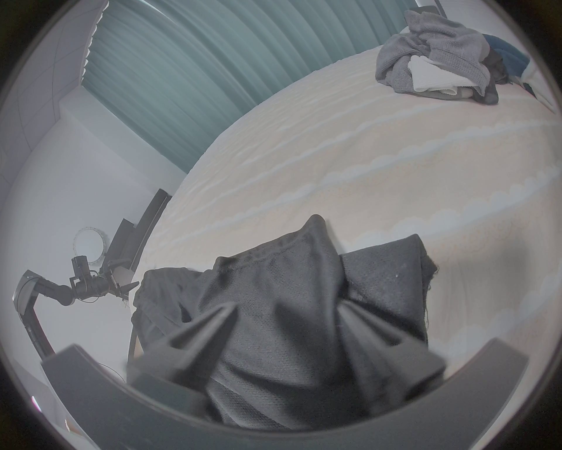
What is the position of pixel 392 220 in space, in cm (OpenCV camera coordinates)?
(8.2, -0.3, 9.6)

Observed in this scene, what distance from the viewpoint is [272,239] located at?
0.15 metres

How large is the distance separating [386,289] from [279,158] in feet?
0.76

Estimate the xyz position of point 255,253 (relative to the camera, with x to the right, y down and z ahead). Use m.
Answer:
(-0.027, 0.032, 0.166)

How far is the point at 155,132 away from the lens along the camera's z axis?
1.49 metres

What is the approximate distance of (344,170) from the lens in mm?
146

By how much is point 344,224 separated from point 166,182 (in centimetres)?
264.5

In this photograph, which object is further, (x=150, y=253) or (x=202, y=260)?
(x=150, y=253)

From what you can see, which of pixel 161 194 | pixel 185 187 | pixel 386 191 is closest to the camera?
pixel 386 191

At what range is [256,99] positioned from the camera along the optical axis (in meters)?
1.15

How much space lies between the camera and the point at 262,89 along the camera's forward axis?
105.9cm

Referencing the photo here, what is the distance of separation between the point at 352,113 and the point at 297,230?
20.9 centimetres

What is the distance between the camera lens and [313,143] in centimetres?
20.6

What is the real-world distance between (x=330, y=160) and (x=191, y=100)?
1.88 meters

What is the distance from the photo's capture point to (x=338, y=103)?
23.8 cm

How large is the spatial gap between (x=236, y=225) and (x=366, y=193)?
0.549 feet

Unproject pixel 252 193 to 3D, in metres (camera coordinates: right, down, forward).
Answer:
(-0.043, -0.049, 0.231)

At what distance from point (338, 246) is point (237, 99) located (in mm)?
1661

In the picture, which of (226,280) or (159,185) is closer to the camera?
(226,280)

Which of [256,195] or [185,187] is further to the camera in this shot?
[185,187]

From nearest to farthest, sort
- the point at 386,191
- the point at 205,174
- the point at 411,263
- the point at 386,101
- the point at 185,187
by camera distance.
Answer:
the point at 411,263
the point at 386,191
the point at 386,101
the point at 205,174
the point at 185,187

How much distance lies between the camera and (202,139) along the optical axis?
161.3 cm

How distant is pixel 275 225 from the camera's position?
164 millimetres
